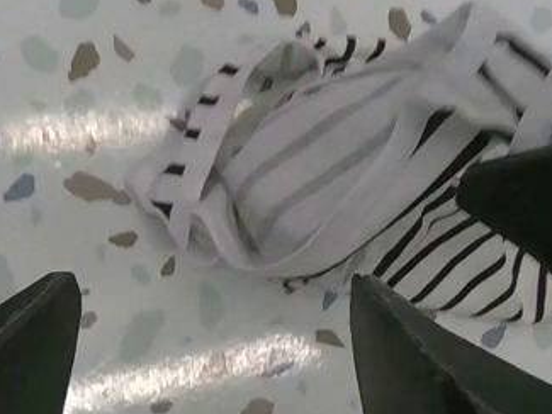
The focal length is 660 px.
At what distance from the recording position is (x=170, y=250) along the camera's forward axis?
0.32 m

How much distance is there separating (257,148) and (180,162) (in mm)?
39

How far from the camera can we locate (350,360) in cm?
35.0

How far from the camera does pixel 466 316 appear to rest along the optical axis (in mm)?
382

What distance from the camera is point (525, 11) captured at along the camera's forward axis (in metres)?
0.41

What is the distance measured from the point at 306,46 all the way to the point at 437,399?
264mm

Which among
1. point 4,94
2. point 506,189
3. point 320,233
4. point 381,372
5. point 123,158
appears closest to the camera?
point 381,372

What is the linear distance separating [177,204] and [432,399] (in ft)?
0.74

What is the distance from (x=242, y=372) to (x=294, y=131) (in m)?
0.12

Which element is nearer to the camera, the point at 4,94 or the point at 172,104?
the point at 4,94

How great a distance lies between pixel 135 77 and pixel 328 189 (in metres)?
0.11

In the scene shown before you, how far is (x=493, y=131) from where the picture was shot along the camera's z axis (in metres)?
0.22

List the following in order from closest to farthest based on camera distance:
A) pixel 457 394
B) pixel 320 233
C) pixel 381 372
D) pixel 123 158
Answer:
1. pixel 457 394
2. pixel 381 372
3. pixel 320 233
4. pixel 123 158

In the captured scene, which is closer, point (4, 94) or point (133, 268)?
point (4, 94)

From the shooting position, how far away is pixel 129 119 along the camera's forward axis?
0.31 metres

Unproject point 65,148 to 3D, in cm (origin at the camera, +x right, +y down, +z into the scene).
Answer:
(-9.6, -2.7, 29.7)

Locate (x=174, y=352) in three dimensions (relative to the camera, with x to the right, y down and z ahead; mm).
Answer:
(-48, 68, 313)

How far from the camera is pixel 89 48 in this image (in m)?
0.30

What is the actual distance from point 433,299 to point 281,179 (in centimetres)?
13.0

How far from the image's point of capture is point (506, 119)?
21.7 cm

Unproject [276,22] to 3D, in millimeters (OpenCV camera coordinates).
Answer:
(0, -96, 341)

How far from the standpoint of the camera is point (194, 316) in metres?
0.32

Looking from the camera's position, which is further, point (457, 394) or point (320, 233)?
point (320, 233)
